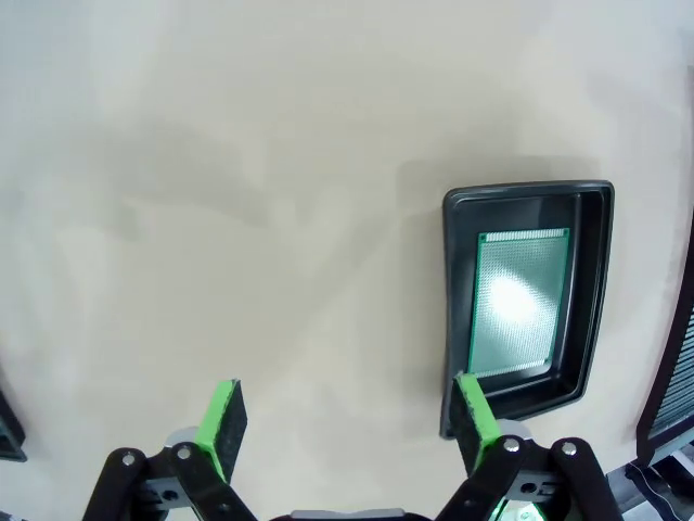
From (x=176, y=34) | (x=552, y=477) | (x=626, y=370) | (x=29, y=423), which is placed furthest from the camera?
(x=626, y=370)

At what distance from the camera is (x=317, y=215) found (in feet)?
0.801

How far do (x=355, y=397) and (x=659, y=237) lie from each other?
0.317 m

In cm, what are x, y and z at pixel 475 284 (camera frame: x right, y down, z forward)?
(9.3, 1.4, 27.2)

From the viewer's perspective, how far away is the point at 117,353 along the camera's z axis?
257 millimetres

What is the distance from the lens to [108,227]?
0.228m

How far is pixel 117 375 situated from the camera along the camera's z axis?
262 millimetres

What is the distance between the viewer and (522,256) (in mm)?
269

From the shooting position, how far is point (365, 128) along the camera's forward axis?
23.1cm

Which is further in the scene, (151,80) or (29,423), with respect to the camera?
(29,423)

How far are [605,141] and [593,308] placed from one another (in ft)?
0.436

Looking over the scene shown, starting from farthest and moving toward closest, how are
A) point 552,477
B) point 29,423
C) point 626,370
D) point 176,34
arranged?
1. point 626,370
2. point 29,423
3. point 176,34
4. point 552,477

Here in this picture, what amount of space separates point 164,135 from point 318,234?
0.388 feet

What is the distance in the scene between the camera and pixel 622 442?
373 mm

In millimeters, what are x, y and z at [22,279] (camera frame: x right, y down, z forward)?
(-254, 11, 229)

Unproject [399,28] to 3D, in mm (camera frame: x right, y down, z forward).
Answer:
(33, -148, 213)

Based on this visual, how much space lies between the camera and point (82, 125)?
205 millimetres

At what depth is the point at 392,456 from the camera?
31.7 centimetres

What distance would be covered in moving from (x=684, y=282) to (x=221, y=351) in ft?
1.485

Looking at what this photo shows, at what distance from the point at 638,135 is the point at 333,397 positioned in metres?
0.334

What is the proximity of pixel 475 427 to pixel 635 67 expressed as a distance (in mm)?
319

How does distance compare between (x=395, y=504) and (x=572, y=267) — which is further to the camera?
(x=395, y=504)

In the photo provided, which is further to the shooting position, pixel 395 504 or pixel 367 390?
pixel 395 504
